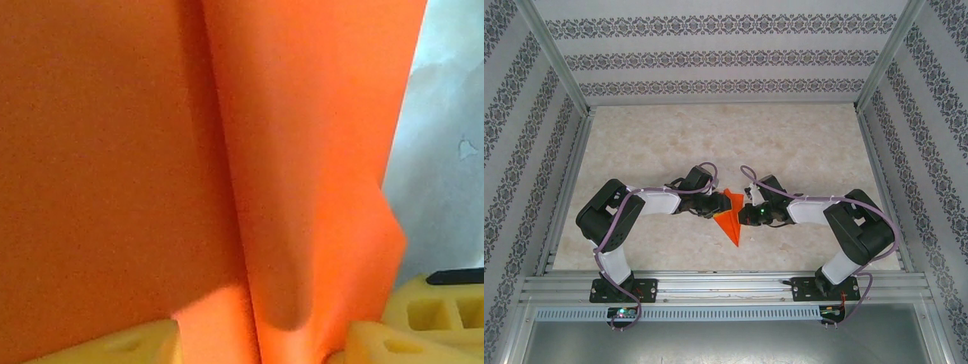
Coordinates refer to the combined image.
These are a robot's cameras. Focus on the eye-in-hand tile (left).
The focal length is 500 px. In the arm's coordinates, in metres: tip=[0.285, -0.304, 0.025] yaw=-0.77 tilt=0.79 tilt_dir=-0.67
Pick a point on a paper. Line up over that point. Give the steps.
Paper: pixel (75, 133)
Spot straight below the gripper: (243, 332)
Error right in the image ≈ -0.025 m
Error up in the image ≈ 0.045 m
Image right, in the arm's axes = (cos(yaw), sin(yaw)) = (cos(-0.77), sin(-0.77)) = (0.718, -0.696)
Image up, in the arm's axes = (-sin(yaw), cos(yaw)) = (0.696, 0.718)
Move = error right · image right + error up · image up = -0.025 · (0.718, -0.696) + 0.045 · (0.696, 0.718) = (0.013, 0.050) m
Target = tip + move = (0.285, -0.304) + (0.013, 0.050) = (0.298, -0.254) m
Distance to move = √(0.013² + 0.050²) = 0.052 m
Already lined up (within 0.02 m)? 0.052 ≥ 0.02, so no
